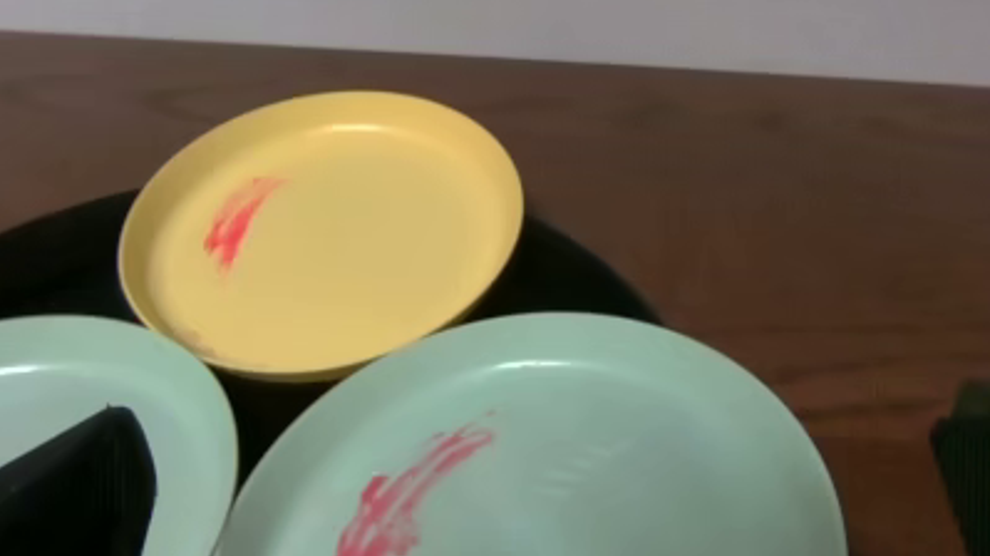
Give the lateral move that would center the gripper on the yellow plate at (323, 227). -> Left: 0.099 m
My fingers vs the round black tray at (43, 269): how far apart, left to right? -> Left: 0.228 m
Is the yellow plate at (323, 227) still farther away than 0.6 m along the line the tool tip is pointing? -> No
What is the depth gap between the gripper fingertips and the round black tray at (43, 269), along the approach direction only? -> 0.249 m
